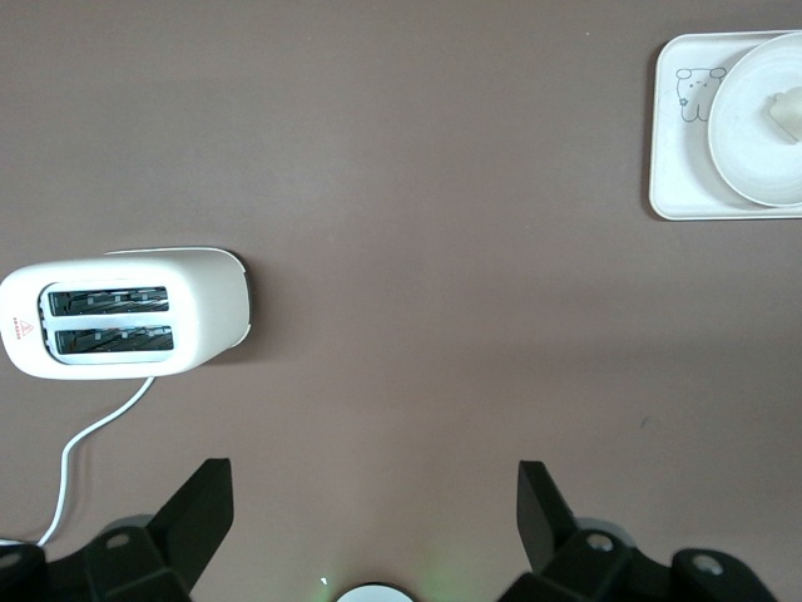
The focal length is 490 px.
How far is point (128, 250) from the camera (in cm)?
65.3
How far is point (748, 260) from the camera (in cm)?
62.9
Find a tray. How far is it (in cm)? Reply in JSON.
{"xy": [686, 184], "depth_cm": 61.4}
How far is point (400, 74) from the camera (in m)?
0.608
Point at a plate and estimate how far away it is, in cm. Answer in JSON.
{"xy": [756, 156], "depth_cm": 60.7}
